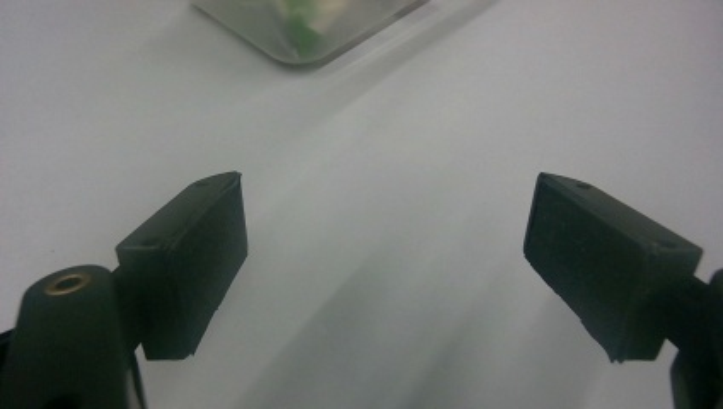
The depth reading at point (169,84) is 7.8 inches.
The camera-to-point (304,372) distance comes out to 4.5 inches.
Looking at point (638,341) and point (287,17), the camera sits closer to point (638,341).
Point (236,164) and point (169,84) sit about 3.0 inches from each other.
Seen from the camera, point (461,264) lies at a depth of 5.2 inches.
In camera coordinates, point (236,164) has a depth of 6.5 inches.
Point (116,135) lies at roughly 7.0 inches from the camera.
